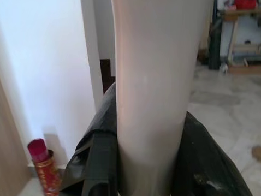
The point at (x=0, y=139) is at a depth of 99.9 cm.
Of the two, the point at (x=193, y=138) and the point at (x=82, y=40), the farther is the point at (x=82, y=40).
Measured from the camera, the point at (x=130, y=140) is 6.4 cm away.
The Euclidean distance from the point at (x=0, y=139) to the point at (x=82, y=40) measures 59.7 cm.
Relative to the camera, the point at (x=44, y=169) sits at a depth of 101.5 cm.
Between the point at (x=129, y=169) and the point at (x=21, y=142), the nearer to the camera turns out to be the point at (x=129, y=169).
